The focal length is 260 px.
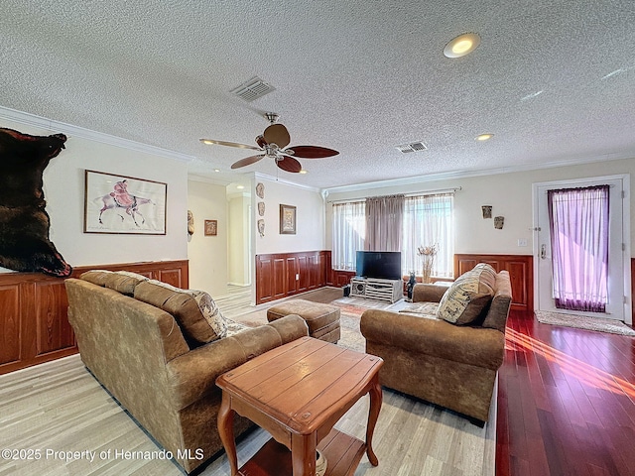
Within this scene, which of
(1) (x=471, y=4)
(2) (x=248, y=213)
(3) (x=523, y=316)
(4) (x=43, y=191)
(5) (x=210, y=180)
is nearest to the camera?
(1) (x=471, y=4)

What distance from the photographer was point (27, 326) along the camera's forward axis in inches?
101

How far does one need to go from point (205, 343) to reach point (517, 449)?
2.00 meters

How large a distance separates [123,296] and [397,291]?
4.55 metres

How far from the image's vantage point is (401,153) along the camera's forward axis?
3.74 m

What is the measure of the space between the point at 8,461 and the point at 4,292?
175 cm

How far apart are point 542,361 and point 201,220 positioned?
5655 mm

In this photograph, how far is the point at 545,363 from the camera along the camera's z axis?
8.64 feet

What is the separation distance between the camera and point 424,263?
518 cm

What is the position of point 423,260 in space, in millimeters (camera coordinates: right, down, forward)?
(2175, 460, 5273)

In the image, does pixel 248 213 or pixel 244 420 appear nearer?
pixel 244 420

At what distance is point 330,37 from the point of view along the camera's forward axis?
1548 mm

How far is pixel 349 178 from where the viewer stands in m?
5.44

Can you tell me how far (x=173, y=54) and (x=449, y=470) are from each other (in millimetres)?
3013

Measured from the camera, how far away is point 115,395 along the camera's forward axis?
199 centimetres

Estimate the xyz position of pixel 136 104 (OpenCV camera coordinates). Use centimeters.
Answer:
(-165, -122, 234)

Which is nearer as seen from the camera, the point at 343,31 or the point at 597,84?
the point at 343,31

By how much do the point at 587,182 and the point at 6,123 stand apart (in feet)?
24.2

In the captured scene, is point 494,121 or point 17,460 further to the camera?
point 494,121

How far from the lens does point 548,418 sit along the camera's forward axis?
1.83 meters

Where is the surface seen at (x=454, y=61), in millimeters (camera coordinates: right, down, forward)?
(948, -1215, 1768)

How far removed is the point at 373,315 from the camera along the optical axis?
2096 mm

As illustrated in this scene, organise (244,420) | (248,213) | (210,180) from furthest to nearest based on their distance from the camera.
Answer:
(248,213) > (210,180) > (244,420)
